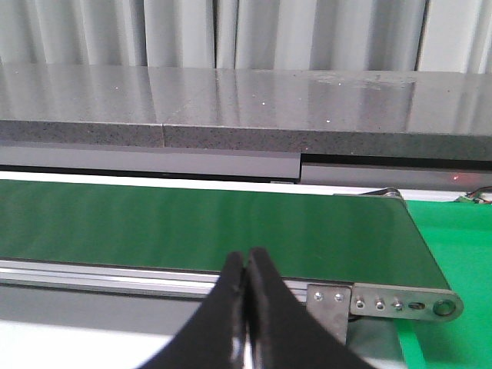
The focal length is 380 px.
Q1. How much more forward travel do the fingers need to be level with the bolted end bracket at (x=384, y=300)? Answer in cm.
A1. 14.2

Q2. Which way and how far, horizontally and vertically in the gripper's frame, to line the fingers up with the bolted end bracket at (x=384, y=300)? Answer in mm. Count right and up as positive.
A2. [104, -121]

